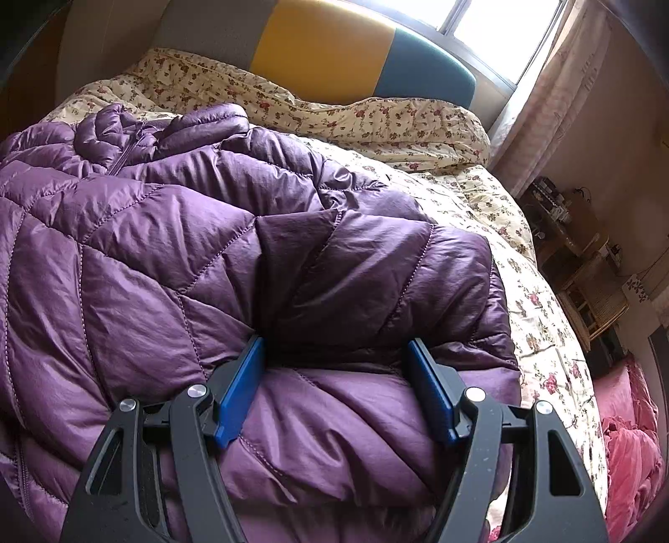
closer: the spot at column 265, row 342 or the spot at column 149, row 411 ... The spot at column 149, row 411
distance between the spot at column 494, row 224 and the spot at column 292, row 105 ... 24.3 inches
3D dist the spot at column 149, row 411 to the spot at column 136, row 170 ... 5.9 inches
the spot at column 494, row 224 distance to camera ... 23.0 inches
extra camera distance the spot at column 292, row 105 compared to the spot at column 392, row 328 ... 16.9 inches
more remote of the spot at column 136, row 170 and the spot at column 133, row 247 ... The spot at column 136, row 170
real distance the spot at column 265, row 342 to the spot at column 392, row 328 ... 2.3 inches
